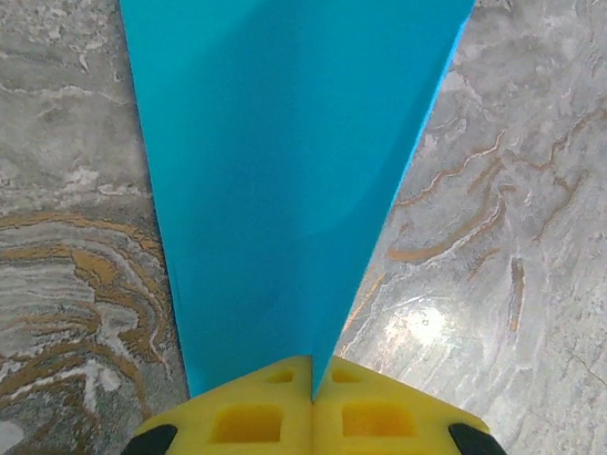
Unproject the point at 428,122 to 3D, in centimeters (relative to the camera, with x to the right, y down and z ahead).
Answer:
(4.1, -3.4, 14.0)

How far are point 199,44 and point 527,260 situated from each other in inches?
4.83

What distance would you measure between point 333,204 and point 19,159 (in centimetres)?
7.4

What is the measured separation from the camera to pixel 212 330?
97 mm

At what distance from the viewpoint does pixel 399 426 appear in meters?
0.070

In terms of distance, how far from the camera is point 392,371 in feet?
0.379

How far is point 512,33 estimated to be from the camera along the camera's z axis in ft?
0.560

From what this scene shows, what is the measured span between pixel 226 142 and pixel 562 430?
0.440 ft

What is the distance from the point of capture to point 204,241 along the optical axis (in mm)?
100

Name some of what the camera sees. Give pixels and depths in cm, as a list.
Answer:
- paper (288,151): 11.4 cm
- grey counter (542,229): 15.2 cm

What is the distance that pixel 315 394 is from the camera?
0.072 m

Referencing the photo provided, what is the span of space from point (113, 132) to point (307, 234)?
5.2 cm

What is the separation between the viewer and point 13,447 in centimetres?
7.9

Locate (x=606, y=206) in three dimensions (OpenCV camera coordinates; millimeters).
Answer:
(121, -8, 171)

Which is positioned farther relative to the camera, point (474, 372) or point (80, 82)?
point (474, 372)

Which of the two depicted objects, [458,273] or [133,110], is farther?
[458,273]

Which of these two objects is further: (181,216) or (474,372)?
(474,372)

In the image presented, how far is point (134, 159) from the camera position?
0.099 metres
